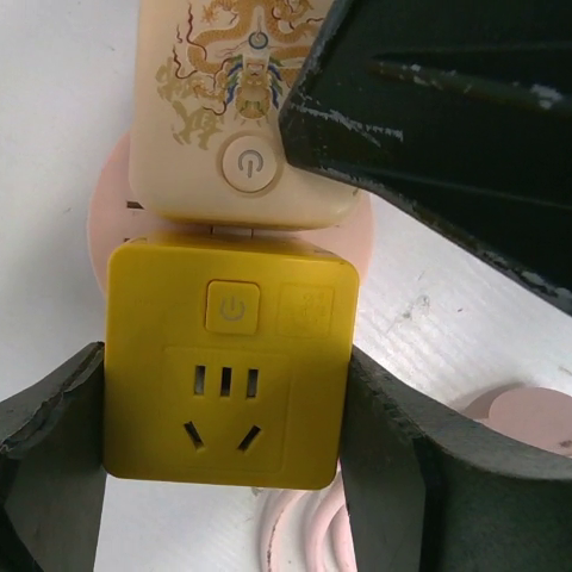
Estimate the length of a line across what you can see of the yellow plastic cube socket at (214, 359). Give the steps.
True size ≈ 5.6 cm
Opposite edges: (106, 353), (346, 367)
Size in the image = √((346 - 106)² + (367 - 353)²) = 240 px
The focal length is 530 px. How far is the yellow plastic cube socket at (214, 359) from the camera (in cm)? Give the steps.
Distance = focal length · true size / size in the image = 530 · 5.6 / 240 = 12.4 cm
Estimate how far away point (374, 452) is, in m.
0.105
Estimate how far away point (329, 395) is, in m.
0.123
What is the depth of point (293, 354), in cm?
12.2
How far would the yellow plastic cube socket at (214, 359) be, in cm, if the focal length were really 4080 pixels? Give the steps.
Distance = focal length · true size / size in the image = 4080 · 5.6 / 240 = 95.2 cm
